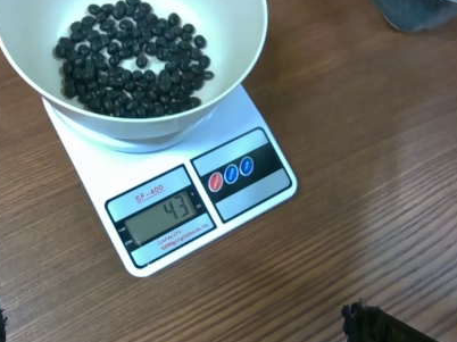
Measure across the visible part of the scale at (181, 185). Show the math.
True size ~ 14.8 cm
Edge pixels: (88, 192), (255, 109)
Apparent size = sqrt((255 - 88)**2 + (192 - 109)**2) = 186 px
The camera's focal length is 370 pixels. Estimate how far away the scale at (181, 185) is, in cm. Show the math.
Distance = focal length * true size / apparent size = 370 * 14.8 / 186 = 29.4 cm
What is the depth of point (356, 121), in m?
0.34
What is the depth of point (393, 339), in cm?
8.2
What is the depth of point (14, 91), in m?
0.31
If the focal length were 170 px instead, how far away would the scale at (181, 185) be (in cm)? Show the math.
Distance = focal length * true size / apparent size = 170 * 14.8 / 186 = 13.5 cm
